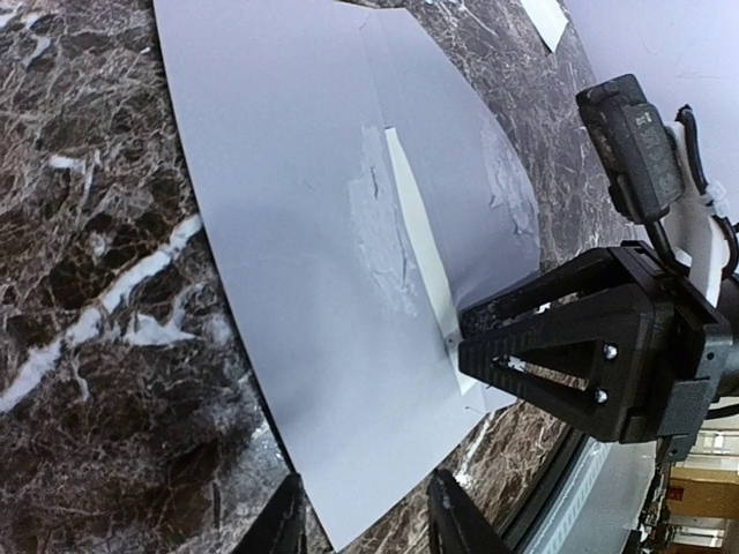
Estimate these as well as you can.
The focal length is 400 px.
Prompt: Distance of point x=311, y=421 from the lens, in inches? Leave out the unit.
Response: 5.2

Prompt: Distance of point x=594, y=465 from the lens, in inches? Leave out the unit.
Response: 12.8

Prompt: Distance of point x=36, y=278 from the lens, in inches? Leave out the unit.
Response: 3.2

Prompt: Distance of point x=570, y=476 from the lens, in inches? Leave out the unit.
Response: 11.1

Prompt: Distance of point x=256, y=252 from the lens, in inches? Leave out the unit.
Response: 4.9

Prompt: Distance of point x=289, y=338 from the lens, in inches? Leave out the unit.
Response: 5.1

